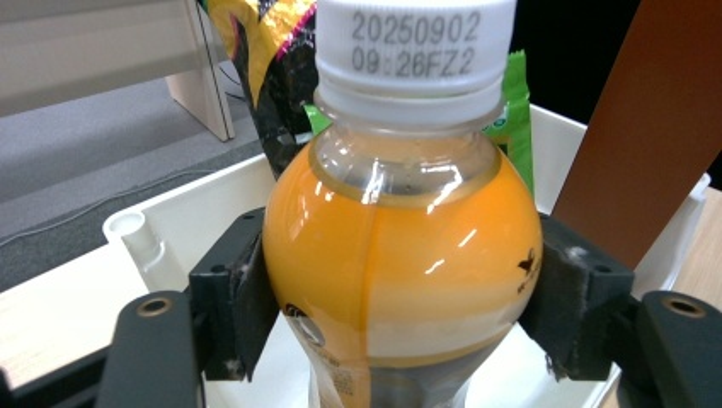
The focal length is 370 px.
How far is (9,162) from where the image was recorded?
139.8 centimetres

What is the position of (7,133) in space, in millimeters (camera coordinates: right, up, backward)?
(-1490, 301, -1549)

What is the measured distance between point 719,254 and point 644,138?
205 millimetres

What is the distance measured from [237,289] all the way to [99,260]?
10.20 inches

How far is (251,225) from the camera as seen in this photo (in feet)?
0.295

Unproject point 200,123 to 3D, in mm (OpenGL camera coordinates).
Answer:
(-723, 366, -1654)

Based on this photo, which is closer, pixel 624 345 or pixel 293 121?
pixel 624 345

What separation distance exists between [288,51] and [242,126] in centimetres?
159.2

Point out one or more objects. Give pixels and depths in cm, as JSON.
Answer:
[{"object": "white cap", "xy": [414, 39], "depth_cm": 4.7}, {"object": "orange juice bottle", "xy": [401, 255], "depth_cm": 5.6}]

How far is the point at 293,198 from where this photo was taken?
0.219 ft

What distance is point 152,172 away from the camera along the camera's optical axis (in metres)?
1.374

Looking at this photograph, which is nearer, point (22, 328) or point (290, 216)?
point (290, 216)

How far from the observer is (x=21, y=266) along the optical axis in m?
1.037

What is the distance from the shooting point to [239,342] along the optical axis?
0.071 meters

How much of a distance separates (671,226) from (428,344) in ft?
0.796

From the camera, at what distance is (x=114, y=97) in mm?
1822

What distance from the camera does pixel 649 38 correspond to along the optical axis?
0.145m

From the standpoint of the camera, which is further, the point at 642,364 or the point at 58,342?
the point at 58,342
